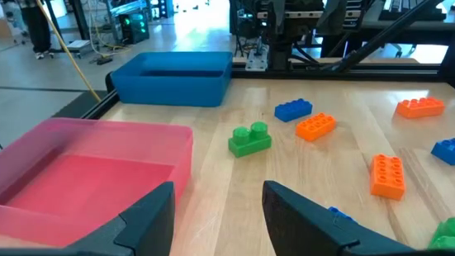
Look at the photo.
Question: Is the x-value of the small green studded brick located at column 250, row 141 larger than that of the orange block located at column 387, row 182 in the image?
Answer: no

Question: Viewed from the camera, which direction does the blue block located at column 294, row 110 move if it trades places with the orange block located at column 387, row 182: right or left?
Answer: right

Question: If the image is read out row by row starting from the top, is the orange block located at column 387, row 182 reached after the blue block located at column 294, row 110?
Answer: yes

